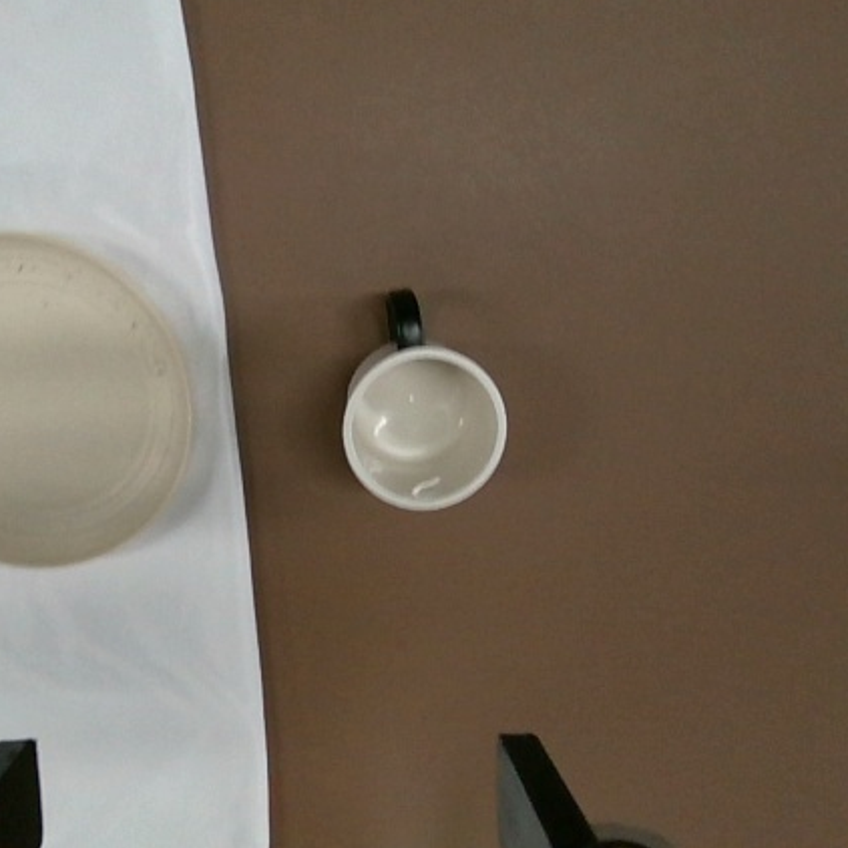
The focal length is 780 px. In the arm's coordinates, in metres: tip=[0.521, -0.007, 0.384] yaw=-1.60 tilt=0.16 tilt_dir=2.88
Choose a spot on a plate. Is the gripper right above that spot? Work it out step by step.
Plate: at (23, 388)
Spot straight below the gripper: (320, 399)
Error right in the image ≈ -0.206 m
Error up in the image ≈ 0.010 m
Image right, in the arm's axes = (cos(yaw), sin(yaw)) = (cos(-1.60), sin(-1.60)) = (-0.029, -1.000)
Image up, in the arm's axes = (-sin(yaw), cos(yaw)) = (1.000, -0.029)
Move = error right × image right + error up × image up = -0.206 × (-0.029, -1.000) + 0.010 × (1.000, -0.029) = (0.016, 0.206) m
Target = tip + move = (0.521, -0.007) + (0.016, 0.206) = (0.537, 0.199) m
Length of the move = √(0.016² + 0.206²) = 0.207 m
Lined up (within 0.02 m)? 0.207 ≥ 0.02, so no
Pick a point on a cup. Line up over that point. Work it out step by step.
Cup: at (425, 422)
Spot straight below the gripper: (320, 399)
Error right in the image ≈ 0.073 m
Error up in the image ≈ -0.017 m
Image right, in the arm's axes = (cos(yaw), sin(yaw)) = (cos(-1.60), sin(-1.60)) = (-0.029, -1.000)
Image up, in the arm's axes = (-sin(yaw), cos(yaw)) = (1.000, -0.029)
Move = error right × image right + error up × image up = 0.073 × (-0.029, -1.000) + (-0.017) × (1.000, -0.029) = (-0.019, -0.073) m
Target = tip + move = (0.521, -0.007) + (-0.019, -0.073) = (0.502, -0.080) m
Length of the move = √((-0.019)² + (-0.073)²) = 0.075 m
Lined up to begin with (within 0.02 m)? 0.075 ≥ 0.02, so no
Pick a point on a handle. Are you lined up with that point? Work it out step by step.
Handle: at (402, 304)
Spot straight below the gripper: (320, 399)
Error right in the image ≈ 0.053 m
Error up in the image ≈ 0.068 m
Image right, in the arm's axes = (cos(yaw), sin(yaw)) = (cos(-1.60), sin(-1.60)) = (-0.029, -1.000)
Image up, in the arm's axes = (-sin(yaw), cos(yaw)) = (1.000, -0.029)
Move = error right × image right + error up × image up = 0.053 × (-0.029, -1.000) + 0.068 × (1.000, -0.029) = (0.066, -0.055) m
Target = tip + move = (0.521, -0.007) + (0.066, -0.055) = (0.587, -0.062) m
Length of the move = √(0.066² + (-0.055)²) = 0.086 m
Lined up (within 0.02 m)? 0.086 ≥ 0.02, so no
